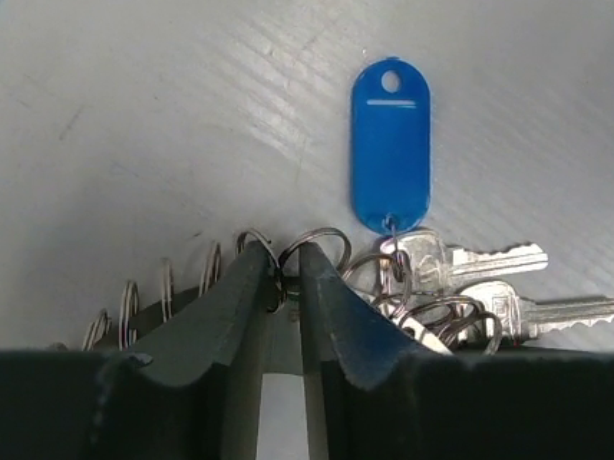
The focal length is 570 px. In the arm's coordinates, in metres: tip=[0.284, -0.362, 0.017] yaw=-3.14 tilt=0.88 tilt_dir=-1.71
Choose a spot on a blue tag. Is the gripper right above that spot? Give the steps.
Blue tag: at (390, 96)
Going straight down, the gripper lands at: (279, 251)
Offset right in the image ≈ 0.031 m
Offset up in the image ≈ 0.042 m
Image right, in the arm's axes = (cos(yaw), sin(yaw)) = (cos(-3.14), sin(-3.14)) = (-1.000, -0.002)
Image up, in the arm's axes = (-sin(yaw), cos(yaw)) = (0.002, -1.000)
Move = offset right × image right + offset up × image up = 0.031 × (-1.000, -0.002) + 0.042 × (0.002, -1.000) = (-0.031, -0.042) m
Target = tip + move = (0.284, -0.362) + (-0.031, -0.042) = (0.253, -0.404) m
Distance to move = √((-0.031)² + (-0.042)²) = 0.052 m
Lined up (within 0.02 m)? 0.052 ≥ 0.02, so no
